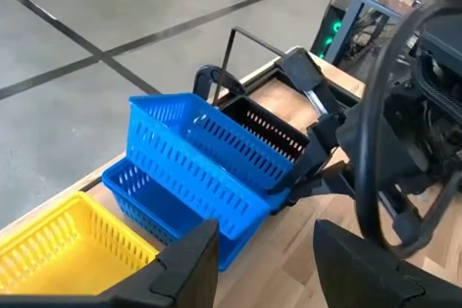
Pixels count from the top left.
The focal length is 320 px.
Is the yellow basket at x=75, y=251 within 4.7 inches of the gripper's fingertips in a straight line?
Nope

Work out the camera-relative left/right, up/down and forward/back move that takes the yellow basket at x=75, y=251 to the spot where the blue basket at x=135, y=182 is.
Right by 1.6 inches, up by 2.8 inches, forward by 2.6 inches

